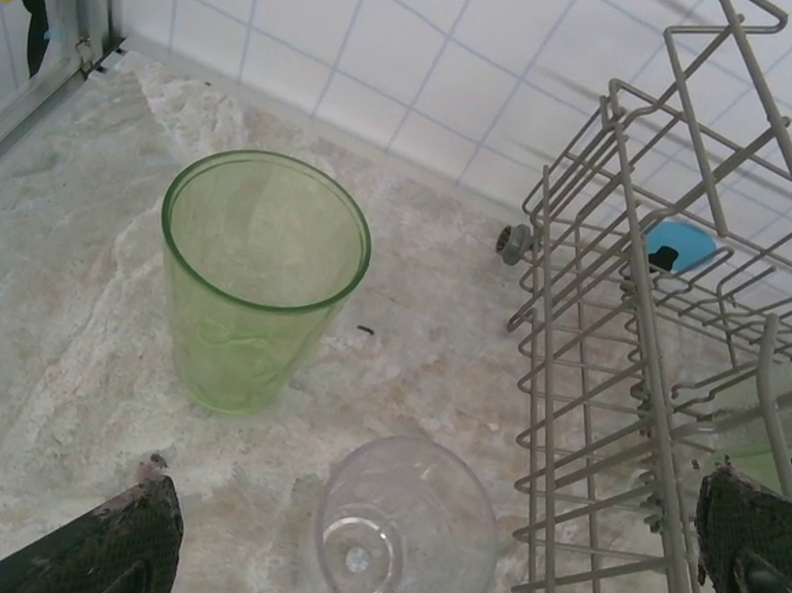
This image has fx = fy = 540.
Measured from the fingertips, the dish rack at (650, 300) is 0.197 meters away.
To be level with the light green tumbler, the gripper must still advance 0.186 meters.
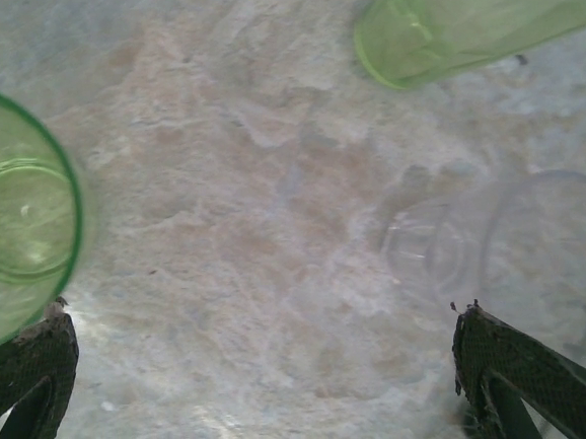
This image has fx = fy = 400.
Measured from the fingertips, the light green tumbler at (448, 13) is 0.146 meters away.
